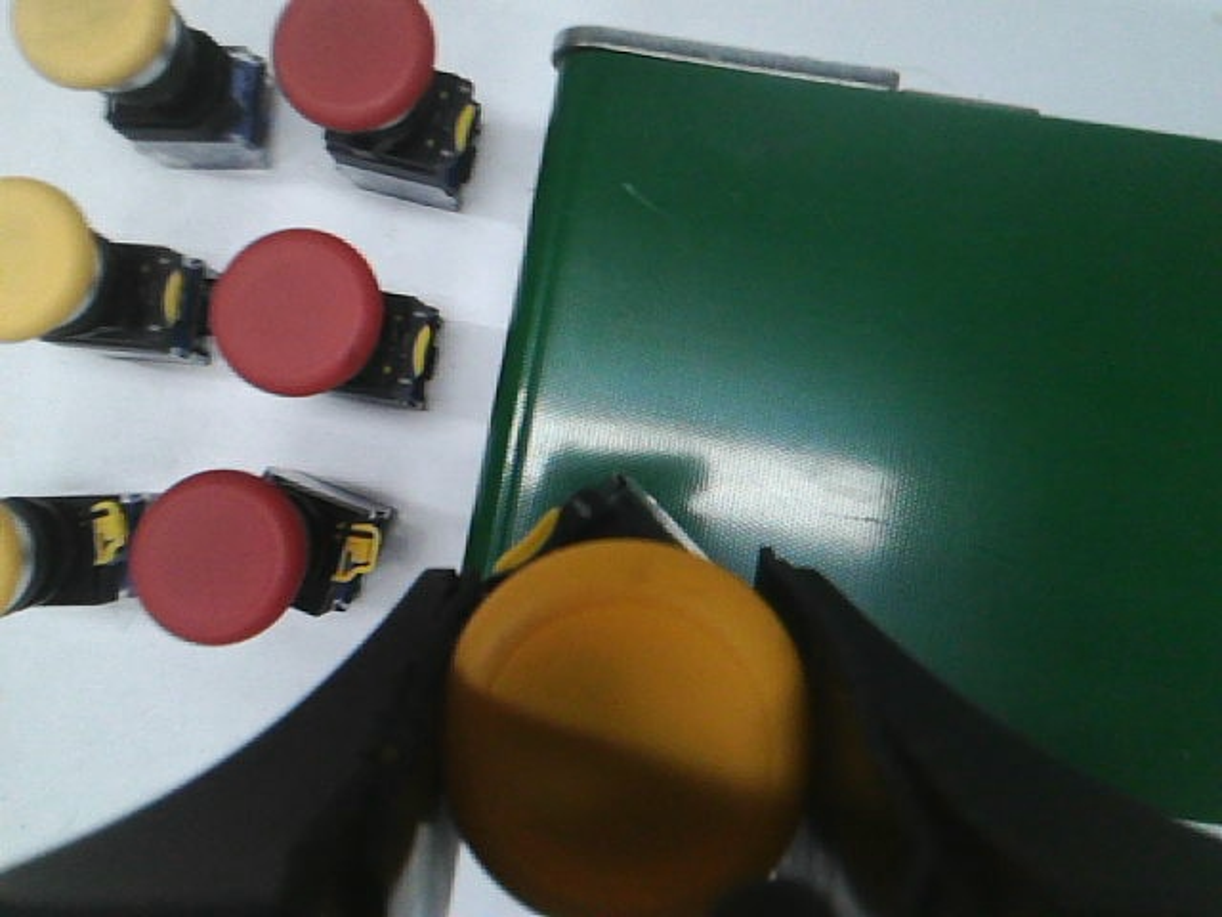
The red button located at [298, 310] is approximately 4 centimeters in width.
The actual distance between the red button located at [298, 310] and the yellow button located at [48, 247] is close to 6 centimeters.
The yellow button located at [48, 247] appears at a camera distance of 21 centimeters.
